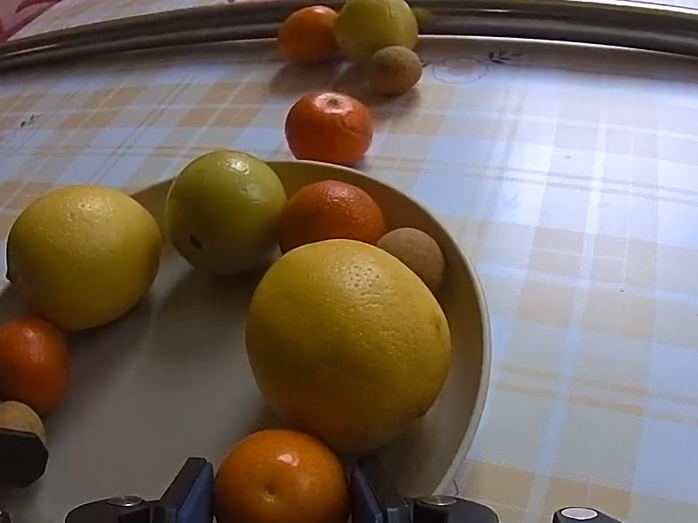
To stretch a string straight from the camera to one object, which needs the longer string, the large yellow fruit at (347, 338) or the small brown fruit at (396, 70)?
the small brown fruit
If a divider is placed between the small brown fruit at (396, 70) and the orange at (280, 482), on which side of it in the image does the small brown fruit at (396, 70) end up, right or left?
right
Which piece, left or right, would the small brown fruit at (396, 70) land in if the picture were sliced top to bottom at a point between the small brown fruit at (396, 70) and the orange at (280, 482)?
right
